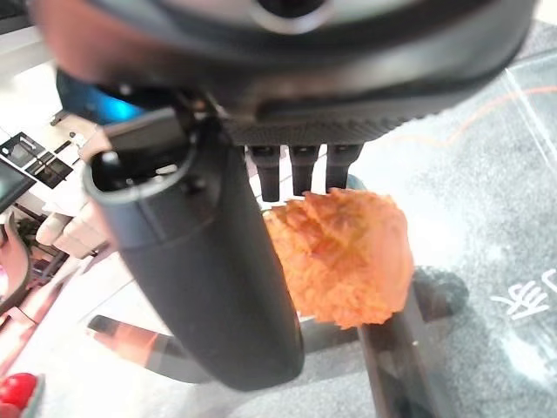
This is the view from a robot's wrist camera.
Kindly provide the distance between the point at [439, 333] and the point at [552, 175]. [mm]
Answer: 119 mm
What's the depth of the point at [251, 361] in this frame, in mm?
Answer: 69 mm
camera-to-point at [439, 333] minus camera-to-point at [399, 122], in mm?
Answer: 80 mm
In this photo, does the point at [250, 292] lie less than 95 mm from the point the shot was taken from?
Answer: yes
